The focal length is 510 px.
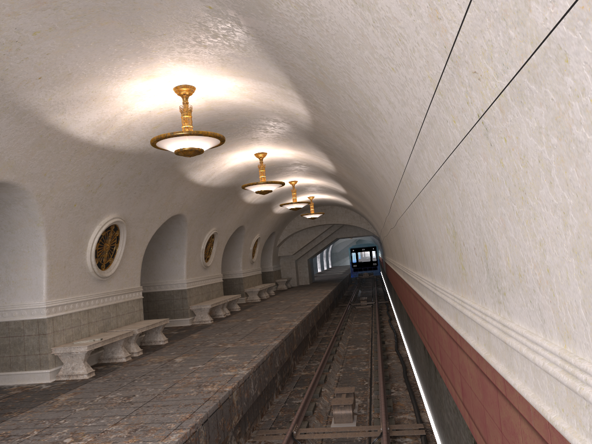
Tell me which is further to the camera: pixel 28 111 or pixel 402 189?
pixel 28 111

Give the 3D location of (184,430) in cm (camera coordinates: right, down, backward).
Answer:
(-108, 201, -494)

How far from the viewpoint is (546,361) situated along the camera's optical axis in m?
1.61

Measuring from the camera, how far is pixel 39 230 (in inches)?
303

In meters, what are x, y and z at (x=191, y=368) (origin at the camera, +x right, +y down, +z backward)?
(-1.61, 2.26, -7.91)

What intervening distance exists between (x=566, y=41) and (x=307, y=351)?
44.7 feet

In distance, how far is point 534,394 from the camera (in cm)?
180

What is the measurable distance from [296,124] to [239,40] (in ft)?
10.9

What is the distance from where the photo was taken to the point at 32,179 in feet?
22.9

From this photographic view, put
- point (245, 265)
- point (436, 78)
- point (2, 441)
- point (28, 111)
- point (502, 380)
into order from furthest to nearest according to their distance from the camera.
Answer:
point (245, 265) > point (28, 111) > point (2, 441) > point (502, 380) > point (436, 78)

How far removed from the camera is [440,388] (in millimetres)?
6147

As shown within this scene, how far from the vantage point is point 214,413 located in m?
5.73

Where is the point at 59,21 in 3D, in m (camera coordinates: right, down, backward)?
(-2.24, -1.89, -4.84)

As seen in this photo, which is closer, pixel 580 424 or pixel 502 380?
pixel 580 424

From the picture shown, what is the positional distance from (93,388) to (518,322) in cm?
665

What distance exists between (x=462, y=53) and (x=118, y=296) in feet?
31.5

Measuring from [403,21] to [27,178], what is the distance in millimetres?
6267

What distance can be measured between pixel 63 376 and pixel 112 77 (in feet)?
15.2

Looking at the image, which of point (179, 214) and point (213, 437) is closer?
point (213, 437)

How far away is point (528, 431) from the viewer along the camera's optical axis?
6.57 feet

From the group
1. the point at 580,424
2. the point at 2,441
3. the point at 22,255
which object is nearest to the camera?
the point at 580,424

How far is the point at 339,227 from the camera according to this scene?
90.1ft

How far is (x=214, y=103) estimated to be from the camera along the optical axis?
25.7 feet
